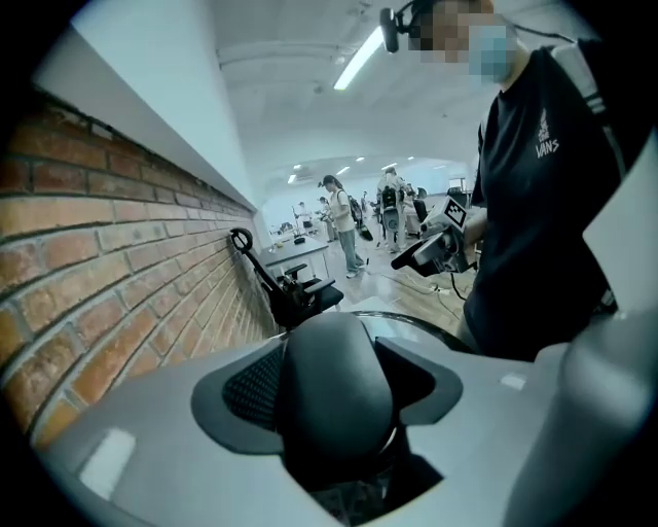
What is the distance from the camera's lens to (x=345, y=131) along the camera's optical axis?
8.094 ft

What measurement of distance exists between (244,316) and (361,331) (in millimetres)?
869

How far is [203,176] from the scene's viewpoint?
0.546 metres

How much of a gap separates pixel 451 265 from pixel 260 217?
288.0 centimetres

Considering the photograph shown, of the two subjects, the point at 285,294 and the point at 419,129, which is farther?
the point at 419,129

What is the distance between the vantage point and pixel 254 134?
2079 mm

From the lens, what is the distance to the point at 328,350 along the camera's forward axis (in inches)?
3.80

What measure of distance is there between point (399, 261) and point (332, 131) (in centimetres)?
321.5

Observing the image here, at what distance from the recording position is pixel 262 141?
2.181 meters

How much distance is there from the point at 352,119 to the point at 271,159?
1.733 m

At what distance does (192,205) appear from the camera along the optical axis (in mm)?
531

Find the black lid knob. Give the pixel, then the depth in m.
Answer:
(331, 395), 0.068 m

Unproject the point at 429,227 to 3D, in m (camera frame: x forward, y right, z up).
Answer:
(0.323, 0.237, 0.081)

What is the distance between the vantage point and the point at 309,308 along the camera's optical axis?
3.750ft

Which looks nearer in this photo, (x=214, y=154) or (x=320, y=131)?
(x=214, y=154)

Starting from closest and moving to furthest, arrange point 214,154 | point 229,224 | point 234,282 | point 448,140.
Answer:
point 214,154
point 234,282
point 229,224
point 448,140

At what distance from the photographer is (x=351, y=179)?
4.473 m

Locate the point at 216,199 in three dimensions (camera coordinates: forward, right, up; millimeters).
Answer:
(868, -748, 424)
